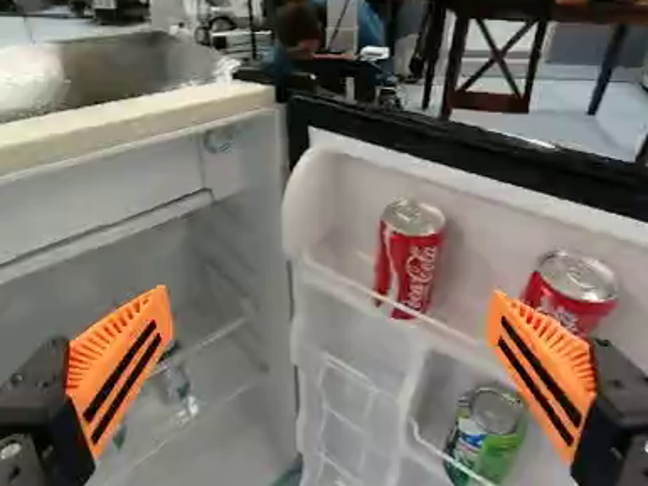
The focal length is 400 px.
Looking from the bottom of the picture upward, is the red can at pixel (413, 226) seen later than the green can at pixel (488, 431)?
Yes

If pixel rows were numbered from the bottom of the photo upward, which of the red can at pixel (413, 226) or the green can at pixel (488, 431) would sit on a lower-numbered row?
The green can

Suppose someone pokes the green can at pixel (488, 431) so it slides left in the picture; does it go toward the centre or away from the centre of the frame?
Toward the centre

